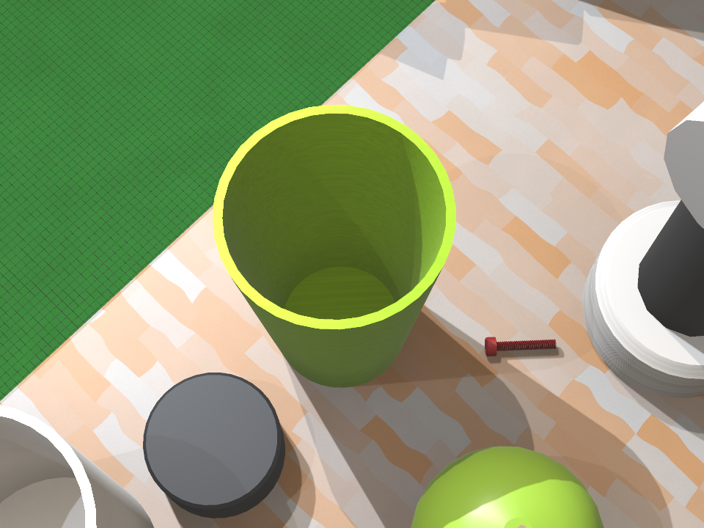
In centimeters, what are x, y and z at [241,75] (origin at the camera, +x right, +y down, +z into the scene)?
(-13.3, -22.7, 137.9)

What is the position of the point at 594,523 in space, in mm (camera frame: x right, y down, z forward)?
(80, 86, 379)

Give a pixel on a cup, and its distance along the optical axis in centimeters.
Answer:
(335,236), 43.7 centimeters

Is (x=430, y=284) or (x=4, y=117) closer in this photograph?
(x=430, y=284)

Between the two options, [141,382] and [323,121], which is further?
[141,382]

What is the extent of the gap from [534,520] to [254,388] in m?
0.115

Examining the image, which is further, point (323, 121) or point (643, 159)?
point (643, 159)

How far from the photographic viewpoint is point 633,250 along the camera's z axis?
16.89 inches

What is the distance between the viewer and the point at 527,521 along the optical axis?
368mm

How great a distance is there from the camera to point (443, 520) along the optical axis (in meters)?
0.376

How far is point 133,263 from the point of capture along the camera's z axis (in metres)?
1.296

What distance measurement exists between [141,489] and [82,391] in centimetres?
4.6

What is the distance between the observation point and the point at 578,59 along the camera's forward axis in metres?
0.498

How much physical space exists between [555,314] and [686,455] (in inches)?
2.88

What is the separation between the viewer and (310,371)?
16.64 inches

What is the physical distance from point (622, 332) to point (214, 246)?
0.547 ft

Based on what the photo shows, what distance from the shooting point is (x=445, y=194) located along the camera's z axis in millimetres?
351

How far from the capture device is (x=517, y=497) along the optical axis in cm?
37.2
